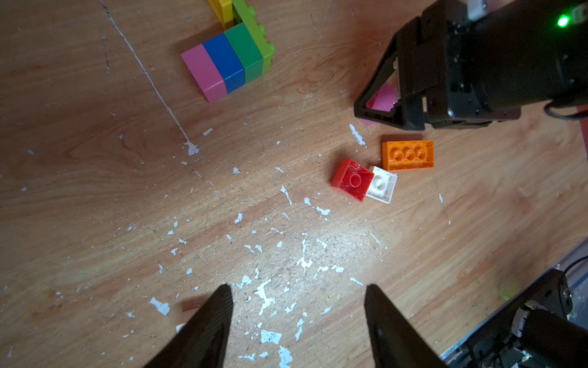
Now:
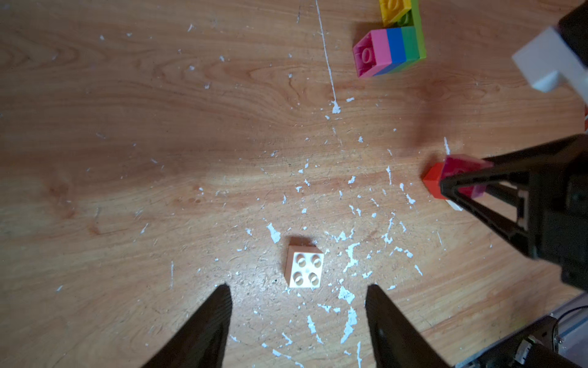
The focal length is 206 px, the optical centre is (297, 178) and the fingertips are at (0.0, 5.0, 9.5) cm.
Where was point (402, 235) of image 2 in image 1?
[323, 253]
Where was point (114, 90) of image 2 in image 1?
out of view
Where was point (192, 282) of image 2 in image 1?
out of view
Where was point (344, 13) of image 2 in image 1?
[166, 35]
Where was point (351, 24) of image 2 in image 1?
[180, 45]
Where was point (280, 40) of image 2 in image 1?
[95, 102]
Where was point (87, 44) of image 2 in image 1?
out of view
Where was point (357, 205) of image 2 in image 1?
[255, 241]
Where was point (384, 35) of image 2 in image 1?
[200, 51]
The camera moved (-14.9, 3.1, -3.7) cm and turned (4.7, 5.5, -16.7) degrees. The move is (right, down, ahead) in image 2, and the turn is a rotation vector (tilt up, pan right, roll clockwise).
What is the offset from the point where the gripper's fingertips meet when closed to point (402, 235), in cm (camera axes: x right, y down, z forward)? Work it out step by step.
Match in image 1: (323, 253)
Lens distortion: small
Without the rotation = (323, 253) rotated by (-4.7, -5.5, 16.7) degrees = (278, 274)
Shift in x = 278 − 402 = -124 px
Pixels from centre = 278 − 297 = -19 px
Depth = (focal length × move right − pixels from centre × move ahead) ÷ shift = (206 × (-14.9) − (-19) × (-3.7)) ÷ (-124) = (-3069.4 − 70.3) ÷ (-124) = -3139.7 ÷ (-124) = 25.3 cm
Right of the camera ≈ 12.9 cm
Down from the camera ≈ 6.6 cm
Offset = (right, down, depth) − fingertips = (12.9, 6.6, 25.3) − (0.0, 5.0, 9.5) = (12.9, 1.6, 15.8) cm
If I closed now, would that point be between the fingertips? no
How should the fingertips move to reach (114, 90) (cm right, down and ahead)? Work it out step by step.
Match in image 1: out of view, so can't triangulate
Estimated depth ≈ 16.1 cm
Right of the camera ≈ -14.3 cm
Down from the camera ≈ -6.4 cm
Offset = (right, down, depth) − fingertips = (-14.3, -6.4, 16.1) − (0.0, 5.0, 9.5) = (-14.3, -11.4, 6.6) cm
If I closed now, would that point be between the fingertips? no
